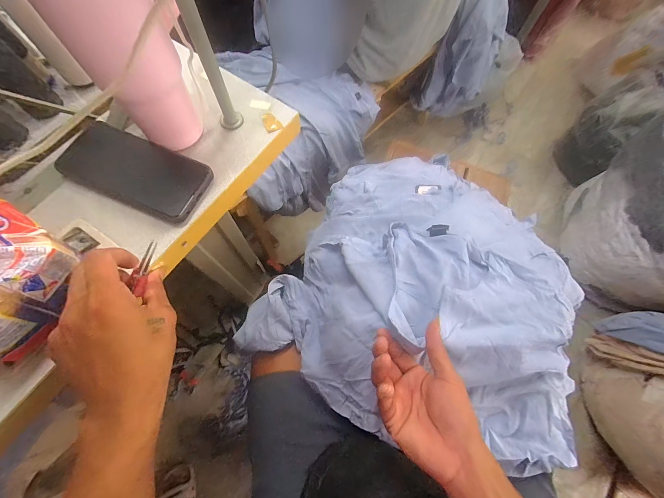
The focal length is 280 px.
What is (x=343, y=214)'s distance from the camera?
1.672 ft

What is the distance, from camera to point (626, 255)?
0.879 metres

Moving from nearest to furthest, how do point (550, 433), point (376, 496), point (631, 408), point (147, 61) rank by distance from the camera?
point (147, 61)
point (376, 496)
point (550, 433)
point (631, 408)

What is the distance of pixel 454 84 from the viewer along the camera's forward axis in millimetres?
950

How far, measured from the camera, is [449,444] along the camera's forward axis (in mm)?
268

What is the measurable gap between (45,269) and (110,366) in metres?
0.106

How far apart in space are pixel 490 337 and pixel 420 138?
1.218 m

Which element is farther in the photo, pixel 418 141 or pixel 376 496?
pixel 418 141

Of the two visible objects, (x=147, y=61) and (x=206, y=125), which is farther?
(x=206, y=125)

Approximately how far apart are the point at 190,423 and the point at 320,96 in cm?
99.8

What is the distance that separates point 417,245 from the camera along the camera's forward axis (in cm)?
41.1

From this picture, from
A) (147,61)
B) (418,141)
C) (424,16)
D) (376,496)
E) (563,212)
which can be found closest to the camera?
(147,61)

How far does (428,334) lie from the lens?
1.043 feet

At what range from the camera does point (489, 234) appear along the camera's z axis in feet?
1.434

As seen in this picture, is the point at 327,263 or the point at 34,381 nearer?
the point at 34,381

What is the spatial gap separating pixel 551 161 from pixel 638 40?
22.23 inches

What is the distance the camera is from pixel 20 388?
0.258m

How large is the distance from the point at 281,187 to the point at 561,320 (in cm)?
59.2

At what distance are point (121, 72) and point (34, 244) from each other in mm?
173

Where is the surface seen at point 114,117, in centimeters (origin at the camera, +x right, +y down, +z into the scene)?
(-27.5, -16.7, 35.5)

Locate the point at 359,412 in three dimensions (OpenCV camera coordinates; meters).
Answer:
(0.039, 0.233, 0.402)

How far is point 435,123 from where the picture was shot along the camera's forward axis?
1.345 meters

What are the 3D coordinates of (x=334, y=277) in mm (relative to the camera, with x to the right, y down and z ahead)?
(4, 47, 469)
